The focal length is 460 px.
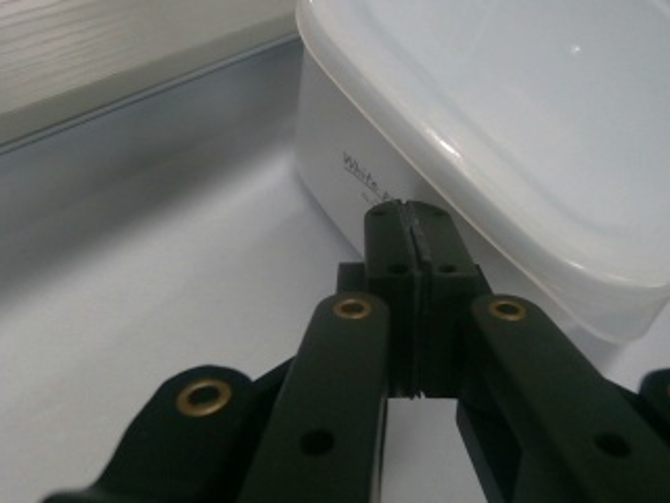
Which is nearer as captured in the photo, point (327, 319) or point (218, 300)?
point (327, 319)

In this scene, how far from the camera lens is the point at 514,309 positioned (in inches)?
2.98

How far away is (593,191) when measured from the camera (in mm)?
96

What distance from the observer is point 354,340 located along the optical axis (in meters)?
0.069

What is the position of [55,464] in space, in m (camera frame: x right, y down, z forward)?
(-0.063, 0.048, 0.107)

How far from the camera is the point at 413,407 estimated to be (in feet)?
0.414

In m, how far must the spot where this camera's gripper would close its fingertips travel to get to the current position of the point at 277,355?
0.047

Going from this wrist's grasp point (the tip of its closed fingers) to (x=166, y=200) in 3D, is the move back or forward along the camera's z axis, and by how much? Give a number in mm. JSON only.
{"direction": "forward", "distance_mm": 35}

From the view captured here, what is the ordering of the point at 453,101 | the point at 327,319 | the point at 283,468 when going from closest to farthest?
the point at 283,468 < the point at 327,319 < the point at 453,101

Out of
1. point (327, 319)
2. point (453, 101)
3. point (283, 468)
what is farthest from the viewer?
point (453, 101)

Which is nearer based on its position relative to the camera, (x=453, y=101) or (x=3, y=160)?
(x=453, y=101)

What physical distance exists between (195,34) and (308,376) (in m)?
0.140

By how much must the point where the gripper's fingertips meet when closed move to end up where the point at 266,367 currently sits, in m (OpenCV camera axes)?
(-0.038, 0.030, 0.015)

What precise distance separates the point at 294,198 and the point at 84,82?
0.070 m

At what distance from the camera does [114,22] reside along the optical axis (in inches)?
6.11

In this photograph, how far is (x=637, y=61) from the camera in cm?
12.2

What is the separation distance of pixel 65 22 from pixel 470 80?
13.0 cm

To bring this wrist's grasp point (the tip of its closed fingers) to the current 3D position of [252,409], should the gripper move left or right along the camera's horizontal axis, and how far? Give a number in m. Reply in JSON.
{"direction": "left", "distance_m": 0.030}

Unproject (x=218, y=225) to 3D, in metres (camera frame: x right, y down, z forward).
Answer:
(-0.036, -0.008, 0.144)

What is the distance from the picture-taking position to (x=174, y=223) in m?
0.142

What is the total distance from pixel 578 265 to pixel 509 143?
1.22 inches

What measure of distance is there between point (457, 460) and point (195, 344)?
0.254 ft

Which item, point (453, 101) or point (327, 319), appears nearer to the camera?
point (327, 319)

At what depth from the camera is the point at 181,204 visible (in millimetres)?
145

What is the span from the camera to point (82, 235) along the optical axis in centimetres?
13.5

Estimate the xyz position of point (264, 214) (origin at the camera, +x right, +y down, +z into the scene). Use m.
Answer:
(-0.022, -0.012, 0.149)

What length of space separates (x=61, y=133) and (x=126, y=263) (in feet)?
0.166
